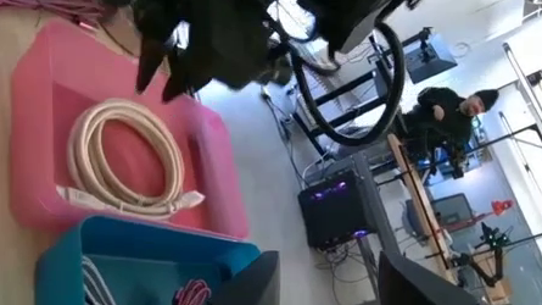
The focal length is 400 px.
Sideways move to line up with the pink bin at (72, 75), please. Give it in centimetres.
left: 25.2 cm
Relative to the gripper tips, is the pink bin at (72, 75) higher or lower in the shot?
higher
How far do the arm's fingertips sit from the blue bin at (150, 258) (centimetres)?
36.3 cm
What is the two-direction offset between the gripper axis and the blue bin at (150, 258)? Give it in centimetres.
left: 17.0 cm, down: 15.4 cm
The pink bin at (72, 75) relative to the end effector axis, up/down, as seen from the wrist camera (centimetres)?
up: 3.2 cm
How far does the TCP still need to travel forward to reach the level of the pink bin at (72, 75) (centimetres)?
34.3 cm
